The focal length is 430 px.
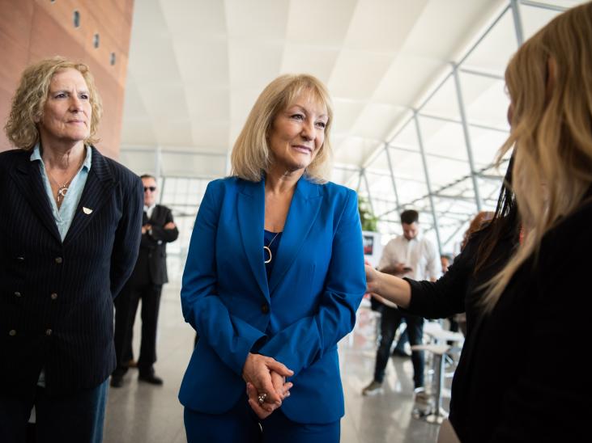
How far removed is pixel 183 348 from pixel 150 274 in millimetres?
1712

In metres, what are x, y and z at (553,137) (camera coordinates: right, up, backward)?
(0.42, 0.14, -0.71)

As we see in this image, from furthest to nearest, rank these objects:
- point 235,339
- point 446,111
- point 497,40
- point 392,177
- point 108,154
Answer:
1. point 392,177
2. point 446,111
3. point 497,40
4. point 108,154
5. point 235,339

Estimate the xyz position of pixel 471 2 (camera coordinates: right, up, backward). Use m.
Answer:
(3.25, 4.05, -7.93)

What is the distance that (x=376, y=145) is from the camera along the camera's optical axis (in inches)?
655

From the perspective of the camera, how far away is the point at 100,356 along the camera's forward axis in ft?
5.04

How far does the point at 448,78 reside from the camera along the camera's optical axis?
10699 mm

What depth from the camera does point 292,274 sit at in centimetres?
133

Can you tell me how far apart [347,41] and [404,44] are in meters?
1.27

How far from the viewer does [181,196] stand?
1826 cm

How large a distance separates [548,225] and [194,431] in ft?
3.60

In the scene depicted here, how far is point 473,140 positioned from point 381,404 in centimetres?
963

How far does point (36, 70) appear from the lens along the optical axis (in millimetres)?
1633

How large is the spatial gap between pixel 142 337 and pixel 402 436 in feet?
8.36

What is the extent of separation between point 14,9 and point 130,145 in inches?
574

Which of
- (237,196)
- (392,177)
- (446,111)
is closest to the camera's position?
(237,196)

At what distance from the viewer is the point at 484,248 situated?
1193mm

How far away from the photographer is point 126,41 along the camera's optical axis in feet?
18.3

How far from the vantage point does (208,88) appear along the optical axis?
12.6 metres

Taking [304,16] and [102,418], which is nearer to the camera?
[102,418]

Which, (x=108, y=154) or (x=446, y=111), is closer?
(x=108, y=154)

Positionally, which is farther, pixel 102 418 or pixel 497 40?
pixel 497 40

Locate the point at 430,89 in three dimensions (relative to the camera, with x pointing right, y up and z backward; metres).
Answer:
(3.62, 3.56, -11.55)
